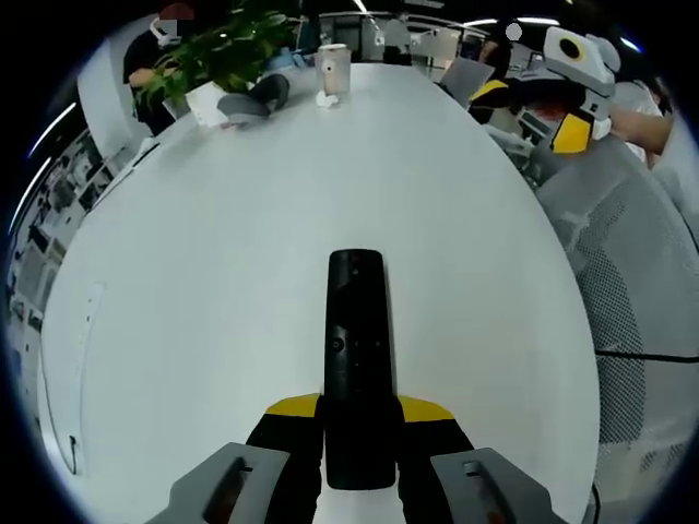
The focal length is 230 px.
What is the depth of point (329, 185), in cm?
21.9
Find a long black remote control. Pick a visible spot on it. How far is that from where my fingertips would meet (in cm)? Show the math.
Where the fingertips would meet: pixel (358, 371), depth: about 12.4 cm
Long black remote control: pixel (360, 401), depth: about 10.1 cm
Ahead = object depth - fingertip depth = 10.1 - 12.4 = -2.3 cm
Right of the fingertips: about 0.2 cm
Down from the fingertips: about 0.7 cm
Total distance = sqrt(ahead^2 + right^2 + down^2) = sqrt((-2.3)^2 + 0.2^2 + 0.7^2) = 2.4 cm
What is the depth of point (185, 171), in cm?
27.0
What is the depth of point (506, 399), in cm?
11.7
